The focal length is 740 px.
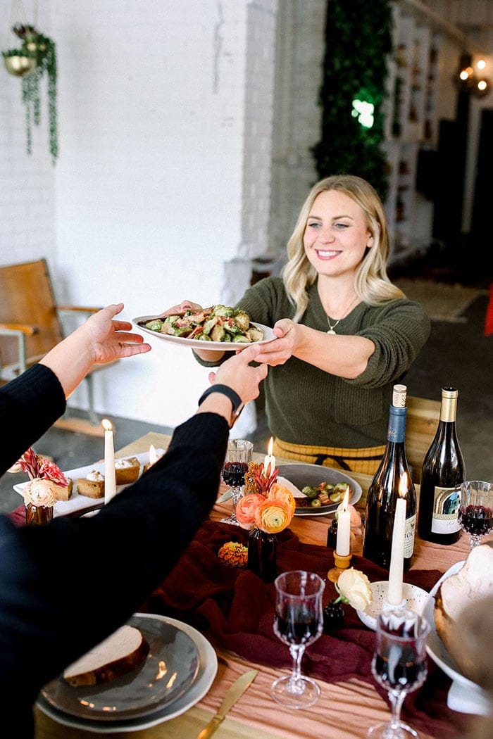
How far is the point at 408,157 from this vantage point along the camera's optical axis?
9.84 metres

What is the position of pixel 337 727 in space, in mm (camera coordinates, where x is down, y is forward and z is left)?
(482, 991, -123)

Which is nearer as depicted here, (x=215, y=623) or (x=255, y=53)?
(x=215, y=623)

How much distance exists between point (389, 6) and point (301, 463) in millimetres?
5383

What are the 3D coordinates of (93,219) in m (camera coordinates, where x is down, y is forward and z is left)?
(-0.86, 4.25, 0.89)

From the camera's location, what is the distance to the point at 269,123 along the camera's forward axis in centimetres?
395

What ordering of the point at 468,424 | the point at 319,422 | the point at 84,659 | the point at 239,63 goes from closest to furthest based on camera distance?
the point at 84,659, the point at 319,422, the point at 239,63, the point at 468,424

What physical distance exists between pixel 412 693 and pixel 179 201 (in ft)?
10.8

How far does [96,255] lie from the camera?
14.1ft

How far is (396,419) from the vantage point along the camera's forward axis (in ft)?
4.45

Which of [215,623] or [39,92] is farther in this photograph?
[39,92]

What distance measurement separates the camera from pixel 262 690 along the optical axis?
106 cm

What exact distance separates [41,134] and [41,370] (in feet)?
10.8

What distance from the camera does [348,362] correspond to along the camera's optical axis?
1.86 meters

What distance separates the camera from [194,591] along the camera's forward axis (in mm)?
1267

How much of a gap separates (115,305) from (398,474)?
2.36ft

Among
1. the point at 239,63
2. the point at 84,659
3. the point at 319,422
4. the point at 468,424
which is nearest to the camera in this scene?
the point at 84,659

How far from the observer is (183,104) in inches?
150

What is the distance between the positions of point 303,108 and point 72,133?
7.66ft

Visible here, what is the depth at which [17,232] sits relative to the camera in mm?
4137

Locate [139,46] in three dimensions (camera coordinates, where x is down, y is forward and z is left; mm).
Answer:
(-1694, 3861, 560)

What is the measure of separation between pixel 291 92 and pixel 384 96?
903 millimetres

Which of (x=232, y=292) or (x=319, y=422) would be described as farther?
(x=232, y=292)
